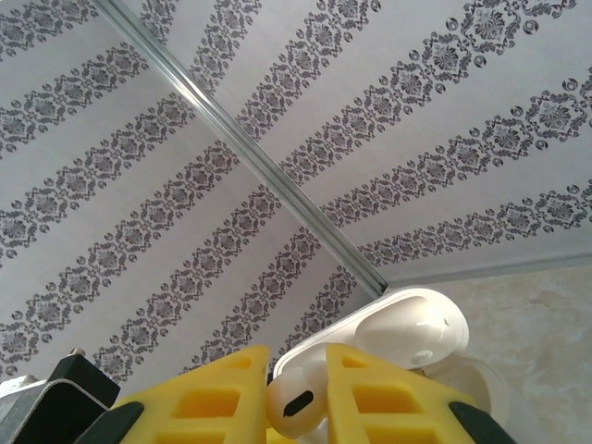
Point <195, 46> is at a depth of 71 centimeters.
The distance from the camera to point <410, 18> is 45 centimeters.
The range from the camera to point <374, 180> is 68 centimeters.
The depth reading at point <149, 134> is 73 centimeters.
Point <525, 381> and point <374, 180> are 39 centimeters apart.
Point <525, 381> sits 43 centimeters from the camera.
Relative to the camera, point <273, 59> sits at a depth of 62 centimeters.
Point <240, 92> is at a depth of 72 centimeters.
